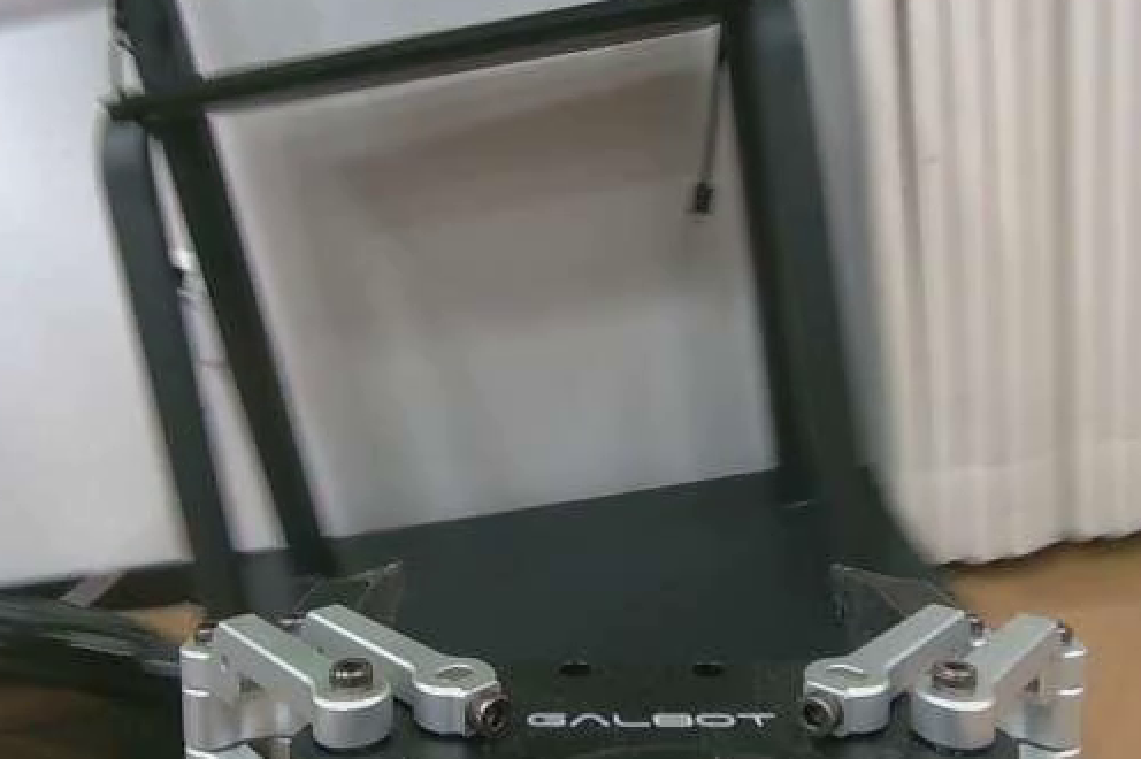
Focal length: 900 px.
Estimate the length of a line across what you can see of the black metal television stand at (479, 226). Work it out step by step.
Real size ≈ 54.7 cm
Edges: (134, 308), (814, 148)
Size in the image = √((814 − 134)² + (308 − 148)²) = 699 px
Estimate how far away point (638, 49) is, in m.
0.907
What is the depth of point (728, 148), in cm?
92.7
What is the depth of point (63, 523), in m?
1.112
